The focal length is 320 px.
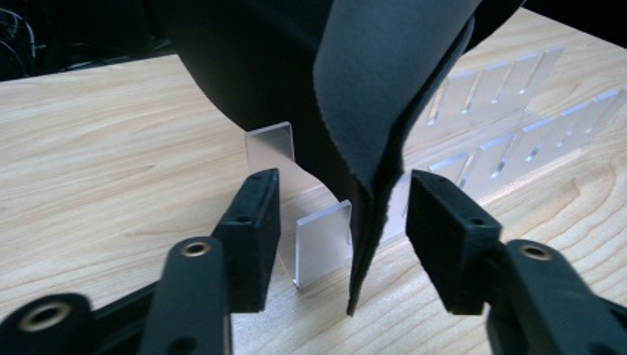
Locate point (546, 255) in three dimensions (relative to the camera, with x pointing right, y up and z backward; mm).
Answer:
(53, -17, -72)

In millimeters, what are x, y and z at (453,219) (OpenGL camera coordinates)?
(37, -11, -84)

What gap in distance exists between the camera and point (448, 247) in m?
0.09

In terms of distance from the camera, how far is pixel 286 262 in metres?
0.24

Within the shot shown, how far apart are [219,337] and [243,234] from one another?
30 millimetres

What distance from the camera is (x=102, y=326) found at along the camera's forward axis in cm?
6.6

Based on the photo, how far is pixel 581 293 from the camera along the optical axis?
0.06 m

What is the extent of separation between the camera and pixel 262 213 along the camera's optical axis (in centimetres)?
8.7

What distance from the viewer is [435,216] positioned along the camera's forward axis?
0.09 metres

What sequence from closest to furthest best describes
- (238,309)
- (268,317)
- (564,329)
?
(564,329), (238,309), (268,317)

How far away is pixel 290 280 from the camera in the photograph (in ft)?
0.76

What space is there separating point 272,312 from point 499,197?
22.9 cm

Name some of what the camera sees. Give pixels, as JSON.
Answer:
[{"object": "clear rack", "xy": [326, 247]}, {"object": "folded sheet", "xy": [385, 111]}]

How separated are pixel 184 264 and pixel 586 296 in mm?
81

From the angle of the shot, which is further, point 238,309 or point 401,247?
point 401,247

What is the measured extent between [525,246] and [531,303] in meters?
0.02

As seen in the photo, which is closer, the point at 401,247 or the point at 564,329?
the point at 564,329

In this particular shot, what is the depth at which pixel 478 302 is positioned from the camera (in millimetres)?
86
